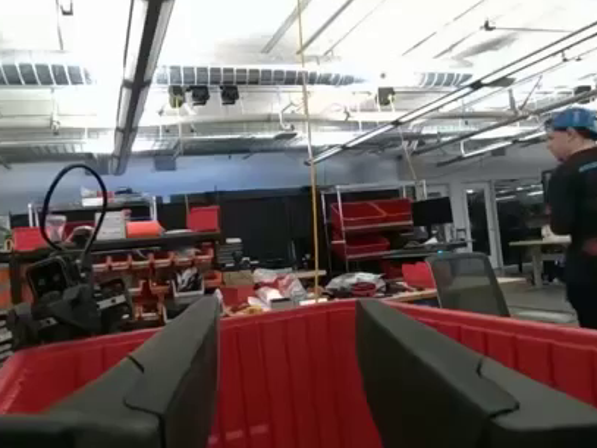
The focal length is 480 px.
Tell me the distance from the camera to the point at column 348, row 401. [metres] -> ~0.63m
Which sits further from the lens, the point at column 442, row 265 or the point at column 326, row 0? -> the point at column 326, row 0
How far away does the point at column 258, row 27 sit from the point where this was shot in metres? -> ~3.94m
Can you tell how much farther the camera is from the point at column 283, row 175 than from the point at column 24, row 33 in metres? -> ~2.23m
What is the distance between the camera and the point at column 200, row 69 in metres? -> ~4.02m
Next, the distance between the point at column 348, row 401 and the point at column 24, row 33. [metres] -> ~3.93m
